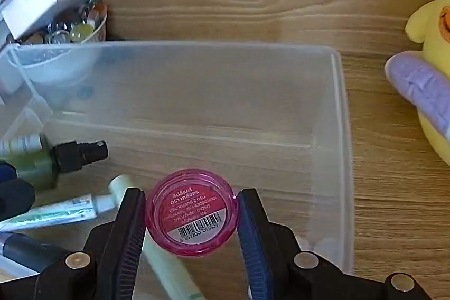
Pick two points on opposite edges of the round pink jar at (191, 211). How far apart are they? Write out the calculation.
Actual span: about 3.3 cm
Endpoints: (191, 169), (191, 256)
Span in pixels = 256 - 169 = 87 px
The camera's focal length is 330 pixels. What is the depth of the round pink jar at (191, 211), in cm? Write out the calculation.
Distance = focal length * actual span / span in pixels = 330 * 3.3 / 87 = 12.5 cm
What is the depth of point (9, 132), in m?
0.253
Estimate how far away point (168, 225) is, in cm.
11.7
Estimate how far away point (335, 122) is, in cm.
14.6
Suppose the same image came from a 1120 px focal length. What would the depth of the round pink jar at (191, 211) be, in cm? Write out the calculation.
Distance = focal length * actual span / span in pixels = 1120 * 3.3 / 87 = 42.5 cm
